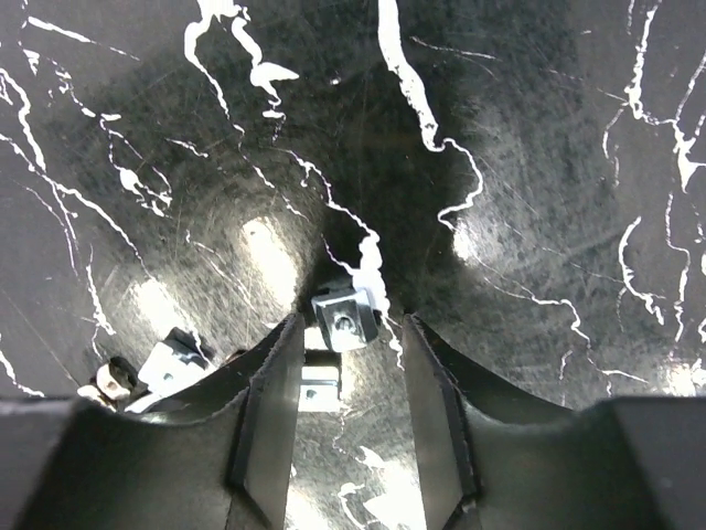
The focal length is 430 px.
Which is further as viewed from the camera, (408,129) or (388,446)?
(388,446)

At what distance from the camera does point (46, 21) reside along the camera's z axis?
0.403 ft

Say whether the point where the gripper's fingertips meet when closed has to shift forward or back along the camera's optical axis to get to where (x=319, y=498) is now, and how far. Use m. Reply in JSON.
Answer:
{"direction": "forward", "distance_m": 0.037}

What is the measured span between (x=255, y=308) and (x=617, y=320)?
126mm

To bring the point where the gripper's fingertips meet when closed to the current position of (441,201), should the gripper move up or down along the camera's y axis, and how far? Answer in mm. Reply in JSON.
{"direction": "up", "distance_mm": 41}

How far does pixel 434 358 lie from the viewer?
0.336ft

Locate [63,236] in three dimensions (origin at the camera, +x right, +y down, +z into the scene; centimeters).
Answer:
(-10.1, -1.1, 14.7)

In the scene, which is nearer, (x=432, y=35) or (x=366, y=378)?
(x=432, y=35)

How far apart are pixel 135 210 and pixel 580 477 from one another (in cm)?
14.5

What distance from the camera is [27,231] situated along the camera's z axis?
0.483 feet

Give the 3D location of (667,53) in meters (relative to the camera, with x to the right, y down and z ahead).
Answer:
(0.085, -0.059, 0.117)

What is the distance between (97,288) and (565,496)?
0.527 feet

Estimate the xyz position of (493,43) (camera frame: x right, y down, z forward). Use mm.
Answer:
(38, -63, 119)

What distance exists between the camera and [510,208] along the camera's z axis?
0.135 meters

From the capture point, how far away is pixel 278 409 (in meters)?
0.100

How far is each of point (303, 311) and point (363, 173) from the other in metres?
0.053

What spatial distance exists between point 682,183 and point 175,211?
15.9cm

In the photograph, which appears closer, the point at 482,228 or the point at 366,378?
the point at 482,228

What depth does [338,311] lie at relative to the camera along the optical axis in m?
0.149

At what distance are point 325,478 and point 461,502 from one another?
0.129 meters

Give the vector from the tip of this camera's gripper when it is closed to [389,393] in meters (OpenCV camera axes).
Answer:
(0.014, 0.028, 0.014)

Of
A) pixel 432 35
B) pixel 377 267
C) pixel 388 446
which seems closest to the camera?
pixel 432 35

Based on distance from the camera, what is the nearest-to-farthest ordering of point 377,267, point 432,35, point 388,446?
1. point 432,35
2. point 377,267
3. point 388,446

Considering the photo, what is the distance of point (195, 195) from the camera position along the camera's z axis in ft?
0.457

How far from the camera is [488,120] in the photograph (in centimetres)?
12.6

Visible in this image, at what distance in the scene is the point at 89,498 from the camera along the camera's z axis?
0.122 feet

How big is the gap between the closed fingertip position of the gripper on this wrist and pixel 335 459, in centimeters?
6.6
